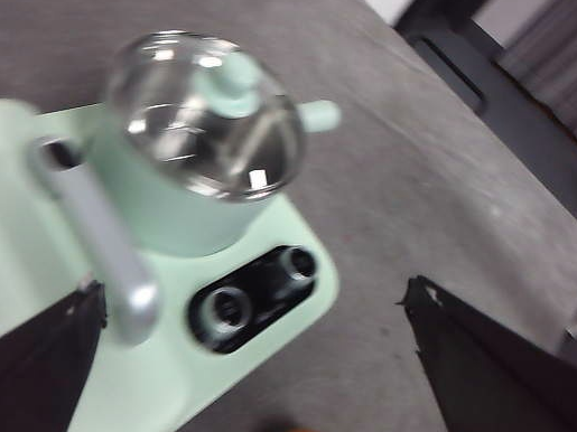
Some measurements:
Q1. How long is the lid at its longest point?
[A] 10 centimetres
[B] 15 centimetres
[C] 22 centimetres
[D] 7 centimetres
A1. [B] 15 centimetres

Q2. At what distance from the camera does the lid appear?
[A] 18 centimetres
[B] 5 centimetres
[C] 9 centimetres
[D] 37 centimetres
A2. [D] 37 centimetres

